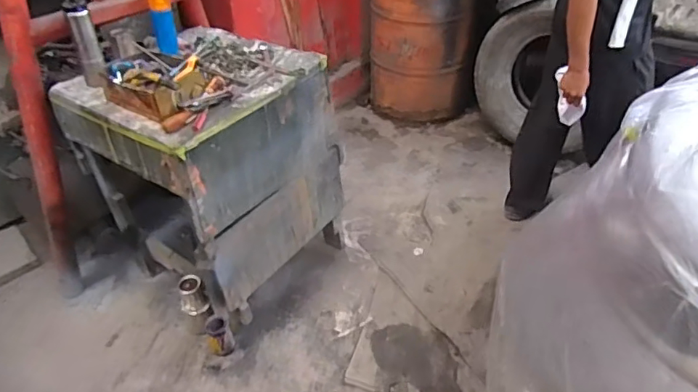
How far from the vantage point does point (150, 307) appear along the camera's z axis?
2.032m

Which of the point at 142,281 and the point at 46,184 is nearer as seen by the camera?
the point at 46,184

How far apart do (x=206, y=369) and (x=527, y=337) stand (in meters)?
1.133

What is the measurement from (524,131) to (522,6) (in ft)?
2.356

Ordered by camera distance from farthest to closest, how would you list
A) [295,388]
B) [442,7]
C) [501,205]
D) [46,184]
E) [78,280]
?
[442,7] → [501,205] → [78,280] → [46,184] → [295,388]

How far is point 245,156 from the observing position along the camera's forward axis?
1.603 m

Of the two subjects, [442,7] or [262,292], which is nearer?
[262,292]

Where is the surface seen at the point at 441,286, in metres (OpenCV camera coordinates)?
(0.357, 0.349, 2.047)

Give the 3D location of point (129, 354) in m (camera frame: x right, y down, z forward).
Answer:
(-0.760, 0.550, 1.866)

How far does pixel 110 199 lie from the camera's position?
76.13 inches

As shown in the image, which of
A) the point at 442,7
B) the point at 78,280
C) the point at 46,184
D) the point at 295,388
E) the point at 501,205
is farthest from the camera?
the point at 442,7

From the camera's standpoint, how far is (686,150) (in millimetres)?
1062

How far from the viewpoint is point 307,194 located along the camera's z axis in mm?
1884

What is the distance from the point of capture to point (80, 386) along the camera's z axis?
1761 mm

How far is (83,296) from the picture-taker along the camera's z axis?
2.093m

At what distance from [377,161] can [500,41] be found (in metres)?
0.875

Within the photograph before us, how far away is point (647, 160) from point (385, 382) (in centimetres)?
106.0

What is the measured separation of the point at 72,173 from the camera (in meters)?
1.976

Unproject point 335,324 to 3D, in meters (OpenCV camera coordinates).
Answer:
(-0.049, 0.463, 1.917)

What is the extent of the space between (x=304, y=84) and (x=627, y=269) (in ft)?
3.529

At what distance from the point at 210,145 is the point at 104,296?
3.267 ft

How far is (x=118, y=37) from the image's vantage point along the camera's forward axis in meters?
1.783

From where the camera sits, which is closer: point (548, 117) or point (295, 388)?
point (295, 388)
